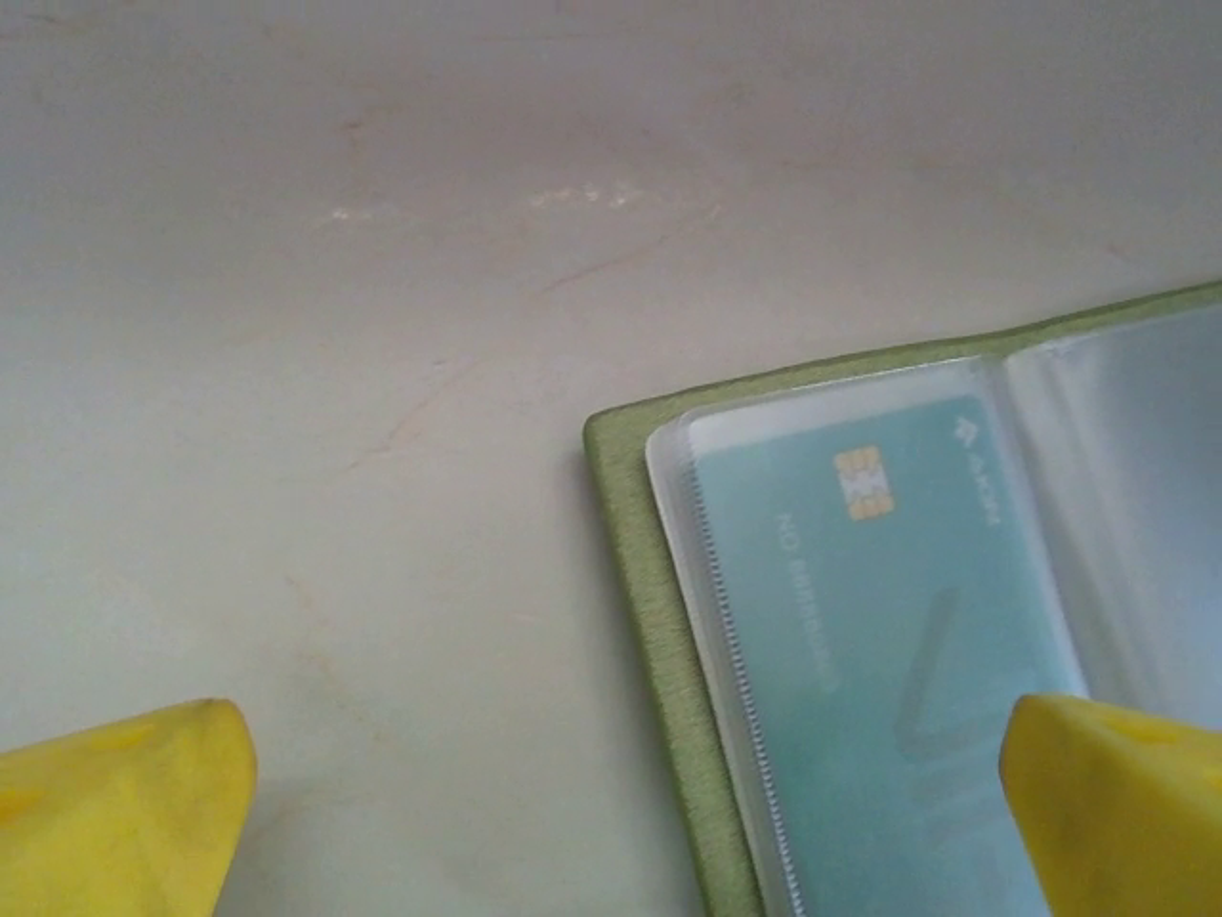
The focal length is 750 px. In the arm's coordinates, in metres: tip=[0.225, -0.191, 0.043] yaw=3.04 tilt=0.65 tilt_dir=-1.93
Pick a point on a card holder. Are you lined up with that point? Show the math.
Card holder: at (636, 558)
Where the gripper would land if it went straight down: (589, 702)
Offset right in the image ≈ 0.006 m
Offset up in the image ≈ 0.023 m
Image right, in the arm's axes = (cos(yaw), sin(yaw)) = (cos(3.04), sin(3.04)) = (-0.995, 0.101)
Image up, in the arm's axes = (-sin(yaw), cos(yaw)) = (-0.101, -0.995)
Move = offset right × image right + offset up × image up = 0.006 × (-0.995, 0.101) + 0.023 × (-0.101, -0.995) = (-0.008, -0.022) m
Target = tip + move = (0.225, -0.191) + (-0.008, -0.022) = (0.217, -0.213) m
Length of the move = √((-0.008)² + (-0.022)²) = 0.023 m
Lined up (within 0.02 m)? 0.023 ≥ 0.02, so no
